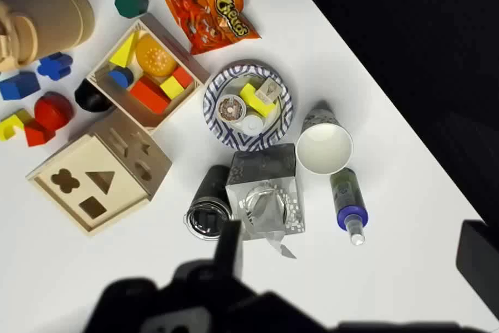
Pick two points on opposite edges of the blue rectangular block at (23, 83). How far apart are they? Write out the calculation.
Actual size ≈ 6.5 cm
Edge pixels: (1, 94), (36, 78)
Apparent size = √((36 - 1)² + (94 - 78)²) = 38 px
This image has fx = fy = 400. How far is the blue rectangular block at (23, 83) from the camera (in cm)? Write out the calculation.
Depth = focal length × actual size / apparent size = 400 × 6.5 / 38 = 68.4 cm
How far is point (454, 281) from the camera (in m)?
0.898
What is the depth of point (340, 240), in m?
0.850
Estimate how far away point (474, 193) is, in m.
1.704
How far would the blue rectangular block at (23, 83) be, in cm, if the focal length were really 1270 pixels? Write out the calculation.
Depth = focal length × actual size / apparent size = 1270 × 6.5 / 38 = 217.2 cm
